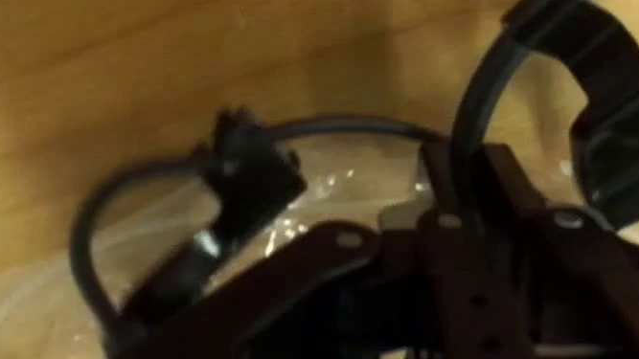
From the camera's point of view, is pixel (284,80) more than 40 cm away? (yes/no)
No.
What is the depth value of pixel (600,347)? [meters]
Around 0.097 m.
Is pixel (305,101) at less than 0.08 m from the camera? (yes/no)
No.
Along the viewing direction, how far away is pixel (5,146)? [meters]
Around 0.175 m.
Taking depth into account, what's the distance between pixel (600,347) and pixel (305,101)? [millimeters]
Around 112 mm.
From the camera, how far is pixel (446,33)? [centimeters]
Around 19.3 cm.
